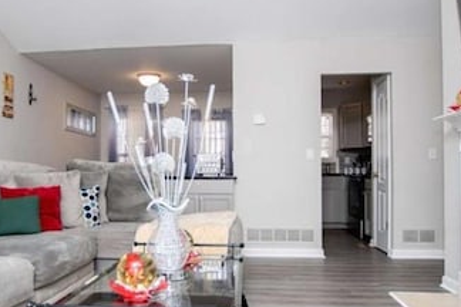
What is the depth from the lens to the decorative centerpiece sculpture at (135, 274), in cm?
158.0
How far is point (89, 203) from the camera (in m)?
3.652
